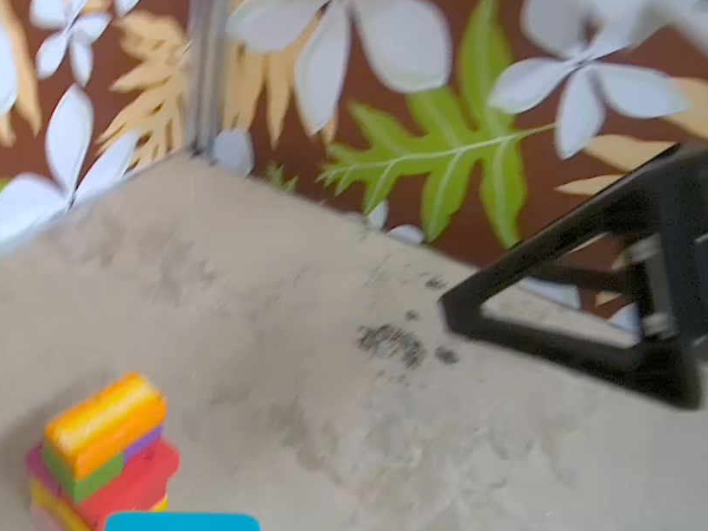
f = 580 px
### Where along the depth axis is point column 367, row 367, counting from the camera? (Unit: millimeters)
482

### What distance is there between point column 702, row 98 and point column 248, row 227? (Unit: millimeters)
385

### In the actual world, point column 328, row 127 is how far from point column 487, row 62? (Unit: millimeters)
177

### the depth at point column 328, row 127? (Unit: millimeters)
725

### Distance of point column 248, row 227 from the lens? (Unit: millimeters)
607

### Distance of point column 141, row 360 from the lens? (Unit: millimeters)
420

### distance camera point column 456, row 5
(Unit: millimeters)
627

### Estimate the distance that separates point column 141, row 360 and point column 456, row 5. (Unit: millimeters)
434

